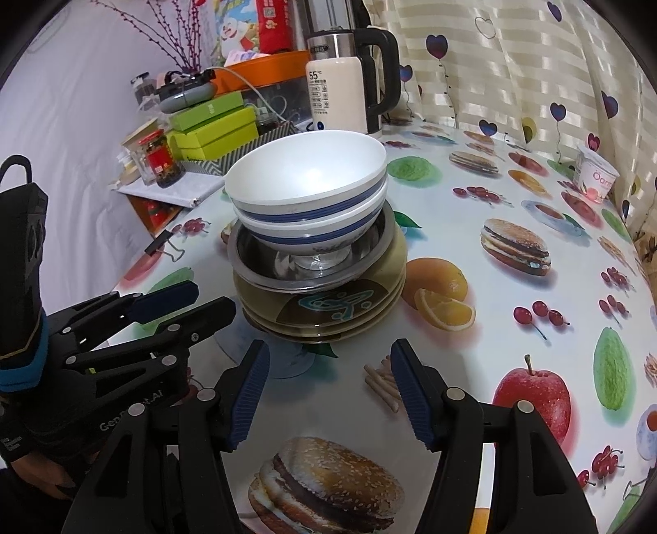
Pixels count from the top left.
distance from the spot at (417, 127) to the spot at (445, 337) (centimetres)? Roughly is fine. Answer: 53 cm
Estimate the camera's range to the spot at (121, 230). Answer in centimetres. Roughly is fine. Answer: 79 cm
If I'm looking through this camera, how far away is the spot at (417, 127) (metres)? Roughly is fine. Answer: 0.49 m
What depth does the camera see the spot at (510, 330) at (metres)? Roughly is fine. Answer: 0.17 m
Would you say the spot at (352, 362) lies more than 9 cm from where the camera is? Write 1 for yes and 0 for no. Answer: 1
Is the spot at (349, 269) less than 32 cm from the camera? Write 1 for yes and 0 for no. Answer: 1
